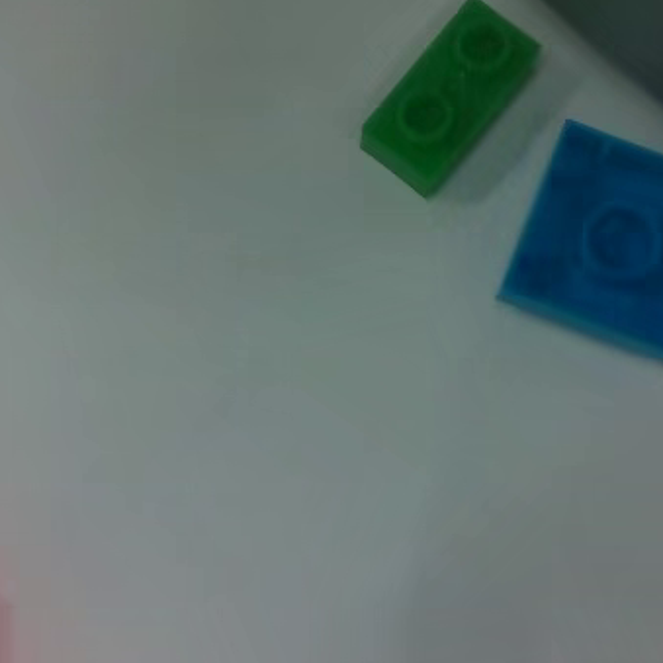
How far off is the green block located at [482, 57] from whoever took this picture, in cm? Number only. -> 21.1
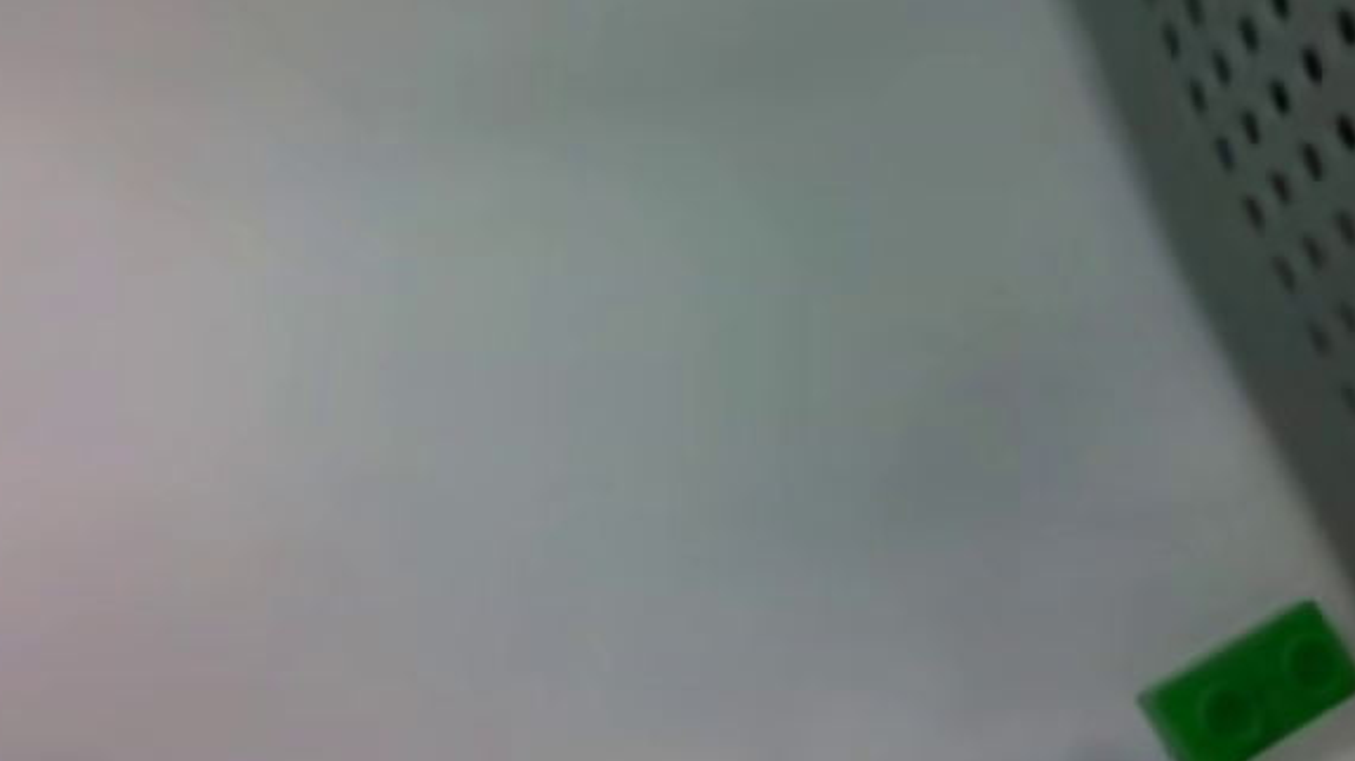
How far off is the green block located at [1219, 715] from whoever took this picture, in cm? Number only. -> 22.6
